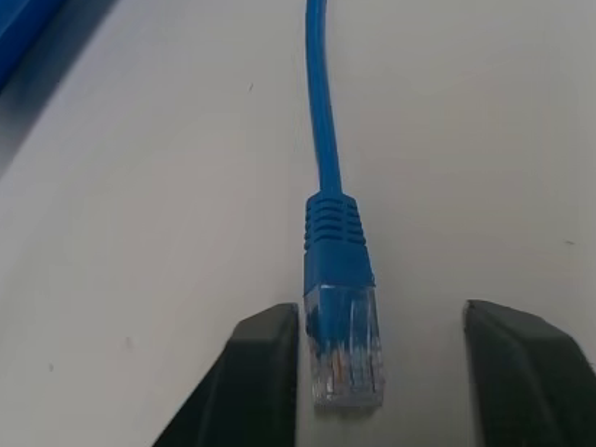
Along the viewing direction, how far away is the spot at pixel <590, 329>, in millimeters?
I'd say 91 millimeters.

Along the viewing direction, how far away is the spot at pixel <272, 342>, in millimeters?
I'd say 88 millimeters.

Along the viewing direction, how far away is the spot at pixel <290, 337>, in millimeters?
I'd say 92 millimeters.

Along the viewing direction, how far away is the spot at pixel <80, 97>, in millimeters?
I'd say 154 millimeters.

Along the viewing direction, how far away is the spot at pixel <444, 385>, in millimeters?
I'd say 92 millimeters.

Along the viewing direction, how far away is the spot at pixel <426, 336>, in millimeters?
I'd say 97 millimeters.

